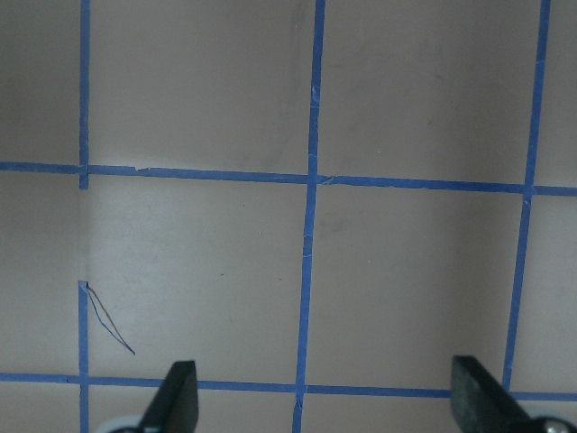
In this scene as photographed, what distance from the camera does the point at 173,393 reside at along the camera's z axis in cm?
12.2

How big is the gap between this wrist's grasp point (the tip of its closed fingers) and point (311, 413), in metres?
0.371

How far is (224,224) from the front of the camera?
0.462m

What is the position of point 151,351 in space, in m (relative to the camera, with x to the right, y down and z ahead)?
(-0.158, 0.154, 0.478)

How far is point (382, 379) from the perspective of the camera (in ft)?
1.592

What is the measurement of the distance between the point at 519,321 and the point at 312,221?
0.870 ft

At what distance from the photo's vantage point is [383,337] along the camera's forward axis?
0.479 metres

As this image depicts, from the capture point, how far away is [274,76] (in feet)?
1.461

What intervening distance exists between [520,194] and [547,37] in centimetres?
16.9

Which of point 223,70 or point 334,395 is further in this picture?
point 334,395

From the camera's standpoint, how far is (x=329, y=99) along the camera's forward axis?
0.449 metres

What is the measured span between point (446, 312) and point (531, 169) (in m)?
0.184

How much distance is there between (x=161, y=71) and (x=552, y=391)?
0.572 meters

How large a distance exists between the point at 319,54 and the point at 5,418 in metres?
0.547

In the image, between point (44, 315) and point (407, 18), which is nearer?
point (407, 18)

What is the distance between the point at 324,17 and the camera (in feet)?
1.441

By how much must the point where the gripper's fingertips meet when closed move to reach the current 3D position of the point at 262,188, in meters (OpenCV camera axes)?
(-0.042, -0.088, 0.299)

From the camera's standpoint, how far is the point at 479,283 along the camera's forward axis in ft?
1.553

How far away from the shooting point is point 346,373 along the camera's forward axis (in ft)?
1.587

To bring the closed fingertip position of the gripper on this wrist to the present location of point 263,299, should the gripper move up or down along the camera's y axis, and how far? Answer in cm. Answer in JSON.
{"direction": "down", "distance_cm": 3.6}

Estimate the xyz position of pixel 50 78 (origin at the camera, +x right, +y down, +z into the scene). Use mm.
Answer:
(-254, -146, 442)

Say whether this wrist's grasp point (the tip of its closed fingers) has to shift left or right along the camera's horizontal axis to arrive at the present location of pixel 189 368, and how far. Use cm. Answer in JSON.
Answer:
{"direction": "left", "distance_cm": 4.5}

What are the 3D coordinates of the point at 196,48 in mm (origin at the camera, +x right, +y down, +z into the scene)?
(-98, -177, 441)

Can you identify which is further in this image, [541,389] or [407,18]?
[541,389]

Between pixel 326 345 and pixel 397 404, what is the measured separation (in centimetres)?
11.0
